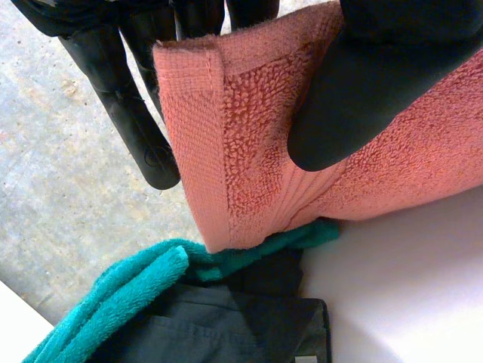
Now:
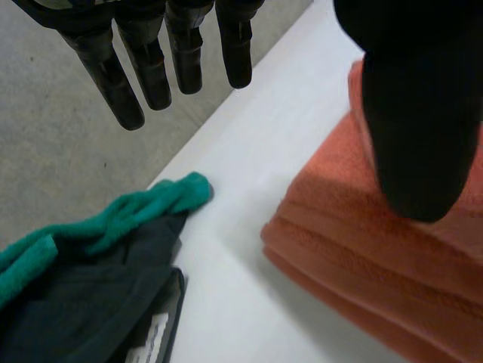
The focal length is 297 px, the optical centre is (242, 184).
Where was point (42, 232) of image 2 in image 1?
[171, 243]
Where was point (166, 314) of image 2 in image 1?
[313, 357]
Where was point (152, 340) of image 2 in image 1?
out of view
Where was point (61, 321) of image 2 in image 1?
[187, 345]
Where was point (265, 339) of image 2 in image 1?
out of view
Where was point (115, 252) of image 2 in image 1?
[230, 281]
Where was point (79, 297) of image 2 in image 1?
[204, 321]
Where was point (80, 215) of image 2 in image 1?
hidden
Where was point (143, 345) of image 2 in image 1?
out of view
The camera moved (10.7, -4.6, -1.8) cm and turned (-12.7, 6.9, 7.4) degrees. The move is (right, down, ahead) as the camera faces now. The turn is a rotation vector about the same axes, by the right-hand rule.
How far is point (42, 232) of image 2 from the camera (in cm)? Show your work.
In image 1: (171, 243)
Lens distortion: small
Corrected for the turn = (171, 243) rotated by (12.7, -6.9, -7.4) degrees = (138, 188)
Disparity in x = 138 − 42 = 96 px
Pixels from centre = 138 − 242 = -104 px
Depth = (focal length × move right − pixels from centre × move ahead) / disparity = (297 × 10.7 − (-104) × (-1.8)) / 96 = (3177.9 − 187.2) / 96 = 2990.7 / 96 = 31.2 cm
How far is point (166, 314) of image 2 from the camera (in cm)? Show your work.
In image 1: (313, 357)
Lens distortion: small
Corrected for the turn = (313, 357) rotated by (12.7, -6.9, -7.4) degrees = (287, 268)
Disparity in x = 287 − 166 = 121 px
Pixels from centre = 287 − 242 = 45 px
Depth = (focal length × move right − pixels from centre × move ahead) / disparity = (297 × 10.7 − 45 × (-1.8)) / 121 = (3177.9 − (-81)) / 121 = 3258.9 / 121 = 26.9 cm
